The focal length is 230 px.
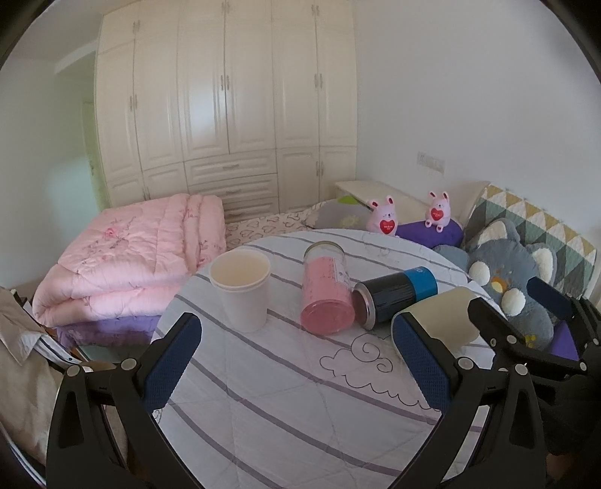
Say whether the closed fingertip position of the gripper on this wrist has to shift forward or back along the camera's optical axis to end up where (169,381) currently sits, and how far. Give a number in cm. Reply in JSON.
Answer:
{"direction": "back", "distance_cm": 5.8}

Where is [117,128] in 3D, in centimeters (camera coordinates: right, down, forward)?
(-149.8, -100.2, 131.0)

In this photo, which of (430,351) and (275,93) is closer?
(430,351)

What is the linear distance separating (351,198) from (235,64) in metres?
1.434

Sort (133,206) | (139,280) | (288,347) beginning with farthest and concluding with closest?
(133,206) → (139,280) → (288,347)

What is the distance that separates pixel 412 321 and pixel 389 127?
1.854m

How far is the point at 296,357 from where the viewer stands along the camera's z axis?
25.2 centimetres

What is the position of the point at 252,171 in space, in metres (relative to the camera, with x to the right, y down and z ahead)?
(-0.364, -0.648, 1.887)

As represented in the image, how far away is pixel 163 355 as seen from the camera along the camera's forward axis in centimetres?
7.4

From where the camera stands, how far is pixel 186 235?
38.27 inches

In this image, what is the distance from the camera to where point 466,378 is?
5.2 centimetres

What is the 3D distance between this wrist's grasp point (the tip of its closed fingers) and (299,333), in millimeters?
173

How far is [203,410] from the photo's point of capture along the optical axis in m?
0.183

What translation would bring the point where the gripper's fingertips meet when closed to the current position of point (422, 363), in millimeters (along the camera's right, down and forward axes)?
(51, 12, -56)

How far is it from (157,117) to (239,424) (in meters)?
2.045

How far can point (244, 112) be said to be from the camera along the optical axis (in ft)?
5.343

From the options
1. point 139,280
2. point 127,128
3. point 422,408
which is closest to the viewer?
point 422,408

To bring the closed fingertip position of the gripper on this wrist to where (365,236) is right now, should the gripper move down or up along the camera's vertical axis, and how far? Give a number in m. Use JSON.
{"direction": "up", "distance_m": 0.059}

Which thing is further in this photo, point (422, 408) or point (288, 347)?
point (288, 347)

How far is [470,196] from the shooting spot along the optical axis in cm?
86.7

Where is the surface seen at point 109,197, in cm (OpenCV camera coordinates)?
(-167.7, -45.3, 155.2)

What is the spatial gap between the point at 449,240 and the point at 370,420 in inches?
34.55

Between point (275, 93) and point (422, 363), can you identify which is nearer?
point (422, 363)

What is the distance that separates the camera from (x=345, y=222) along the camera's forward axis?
1248 millimetres

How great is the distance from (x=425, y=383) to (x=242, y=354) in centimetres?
23.2

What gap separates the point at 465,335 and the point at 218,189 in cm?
196.0

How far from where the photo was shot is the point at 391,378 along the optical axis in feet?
0.708
